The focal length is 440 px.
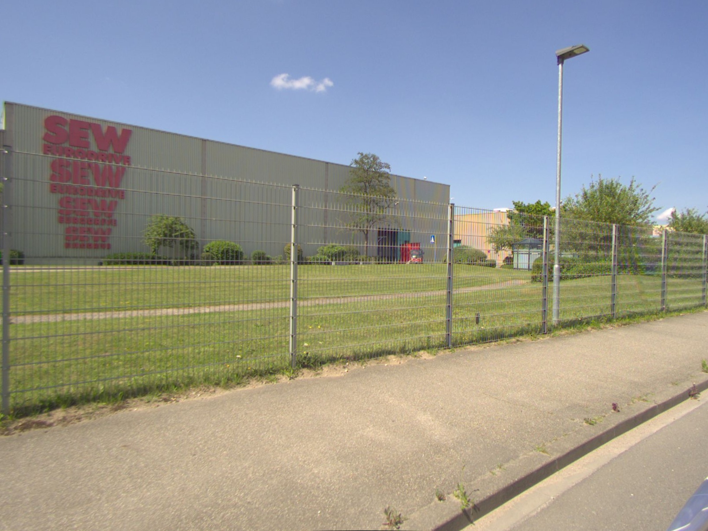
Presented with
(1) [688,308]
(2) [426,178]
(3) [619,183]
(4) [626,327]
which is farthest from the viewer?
(2) [426,178]

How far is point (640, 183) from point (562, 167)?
1606 centimetres

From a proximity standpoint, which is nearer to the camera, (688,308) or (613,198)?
(688,308)

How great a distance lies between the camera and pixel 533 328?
25.1 ft

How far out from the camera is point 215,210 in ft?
148

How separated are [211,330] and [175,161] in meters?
40.5

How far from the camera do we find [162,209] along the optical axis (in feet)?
138

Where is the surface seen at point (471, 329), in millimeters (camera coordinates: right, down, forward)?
(1963, 1033, 7291)

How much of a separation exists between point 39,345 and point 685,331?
10481 mm

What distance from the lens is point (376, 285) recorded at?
16.8 meters

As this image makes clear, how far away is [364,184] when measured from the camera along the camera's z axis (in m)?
52.2

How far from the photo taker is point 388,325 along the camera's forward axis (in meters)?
7.51

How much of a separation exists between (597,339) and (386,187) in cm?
4315

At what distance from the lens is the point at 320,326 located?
7.26m

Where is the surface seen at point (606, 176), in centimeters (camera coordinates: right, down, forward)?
(1294, -438, 2209)

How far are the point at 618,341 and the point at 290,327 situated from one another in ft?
17.9

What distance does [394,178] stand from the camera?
60.9m

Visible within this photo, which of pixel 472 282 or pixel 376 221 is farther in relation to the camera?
pixel 376 221

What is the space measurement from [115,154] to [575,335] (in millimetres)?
41744

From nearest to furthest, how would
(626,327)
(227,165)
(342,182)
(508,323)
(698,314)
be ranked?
(508,323) → (626,327) → (698,314) → (227,165) → (342,182)

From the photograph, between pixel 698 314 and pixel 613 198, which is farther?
pixel 613 198

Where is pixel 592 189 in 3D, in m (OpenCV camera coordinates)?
(12.22, -3.73, 22.05)

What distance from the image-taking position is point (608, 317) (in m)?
8.87
